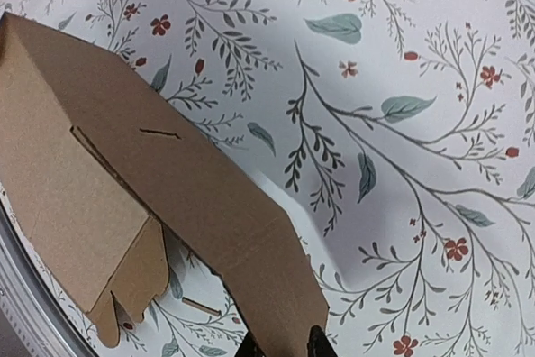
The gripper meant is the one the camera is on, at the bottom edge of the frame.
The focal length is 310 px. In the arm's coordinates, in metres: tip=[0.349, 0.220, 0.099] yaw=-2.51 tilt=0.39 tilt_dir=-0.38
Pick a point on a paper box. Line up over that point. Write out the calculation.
Paper box: pixel (97, 161)
Where the gripper would land: (284, 338)
Error right in the image ≈ -0.054 m
Error up in the image ≈ 0.060 m
Image right, in the arm's axes = (cos(yaw), sin(yaw)) = (cos(-2.51), sin(-2.51)) = (-0.807, -0.590)
Image up, in the arm's axes = (-sin(yaw), cos(yaw)) = (0.590, -0.807)
Move = error right × image right + error up × image up = -0.054 × (-0.807, -0.590) + 0.060 × (0.590, -0.807) = (0.079, -0.017) m
Goal = tip + move = (0.349, 0.220) + (0.079, -0.017) = (0.428, 0.203) m
Length of the move = √(0.079² + (-0.017)²) = 0.081 m
Lined up before moving (within 0.02 m)? 0.081 ≥ 0.02, so no
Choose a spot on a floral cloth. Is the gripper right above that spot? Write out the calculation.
Floral cloth: pixel (390, 98)
Where the gripper would land: (284, 338)
Error right in the image ≈ 0.044 m
Error up in the image ≈ 0.089 m
Image right, in the arm's axes = (cos(yaw), sin(yaw)) = (cos(-2.51), sin(-2.51)) = (-0.807, -0.590)
Image up, in the arm's axes = (-sin(yaw), cos(yaw)) = (0.590, -0.807)
Move = error right × image right + error up × image up = 0.044 × (-0.807, -0.590) + 0.089 × (0.590, -0.807) = (0.017, -0.098) m
Goal = tip + move = (0.349, 0.220) + (0.017, -0.098) = (0.366, 0.122) m
Length of the move = √(0.017² + (-0.098)²) = 0.099 m
Lined up (within 0.02 m)? 0.099 ≥ 0.02, so no
